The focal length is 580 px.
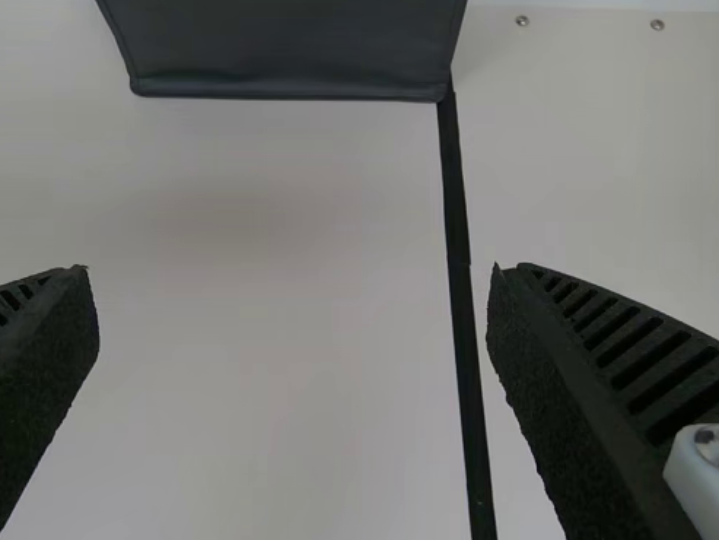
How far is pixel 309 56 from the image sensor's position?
18.83 inches

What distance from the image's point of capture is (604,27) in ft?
1.893

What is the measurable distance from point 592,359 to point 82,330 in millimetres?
88

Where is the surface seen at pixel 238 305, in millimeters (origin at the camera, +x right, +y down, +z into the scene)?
(-95, 28, 445)

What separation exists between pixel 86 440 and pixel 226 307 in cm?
13.5

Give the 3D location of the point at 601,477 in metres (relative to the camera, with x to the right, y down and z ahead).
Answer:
(0.030, 0.025, 0.072)

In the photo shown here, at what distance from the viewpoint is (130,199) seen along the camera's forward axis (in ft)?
1.555

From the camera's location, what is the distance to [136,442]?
40.2cm

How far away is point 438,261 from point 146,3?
0.305 meters

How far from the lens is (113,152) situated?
19.31 inches

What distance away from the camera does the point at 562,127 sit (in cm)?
52.7

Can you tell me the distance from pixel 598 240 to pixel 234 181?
12.26 inches

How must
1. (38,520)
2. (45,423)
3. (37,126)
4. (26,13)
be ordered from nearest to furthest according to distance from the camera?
(45,423)
(38,520)
(37,126)
(26,13)

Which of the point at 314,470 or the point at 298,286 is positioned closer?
the point at 314,470

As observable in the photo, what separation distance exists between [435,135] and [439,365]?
0.209m

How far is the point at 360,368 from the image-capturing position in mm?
433

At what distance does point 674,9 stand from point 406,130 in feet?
1.061

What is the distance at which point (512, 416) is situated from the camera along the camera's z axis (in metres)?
0.425

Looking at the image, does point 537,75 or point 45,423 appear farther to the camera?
point 537,75

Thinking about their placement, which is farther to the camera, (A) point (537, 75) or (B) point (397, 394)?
(A) point (537, 75)

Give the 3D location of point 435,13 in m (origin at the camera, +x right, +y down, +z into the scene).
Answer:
(0.059, -0.199, 0.439)

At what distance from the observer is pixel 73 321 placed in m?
0.101

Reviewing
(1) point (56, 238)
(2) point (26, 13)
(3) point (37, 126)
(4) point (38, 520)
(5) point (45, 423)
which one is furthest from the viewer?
(2) point (26, 13)
